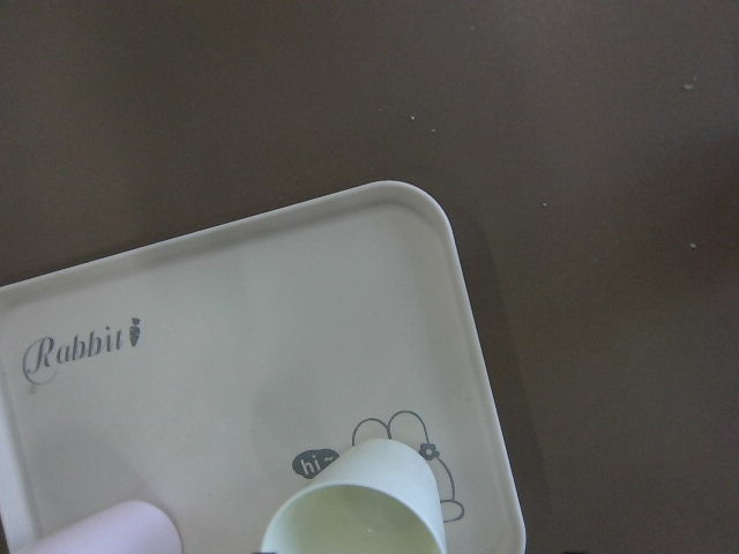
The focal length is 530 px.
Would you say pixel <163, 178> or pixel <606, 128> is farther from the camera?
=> pixel <163, 178>
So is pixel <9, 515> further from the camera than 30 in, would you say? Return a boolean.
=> false
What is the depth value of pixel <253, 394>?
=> approximately 12.0 in
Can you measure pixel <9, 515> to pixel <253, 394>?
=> approximately 7.1 in
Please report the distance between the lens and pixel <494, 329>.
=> approximately 11.0 in
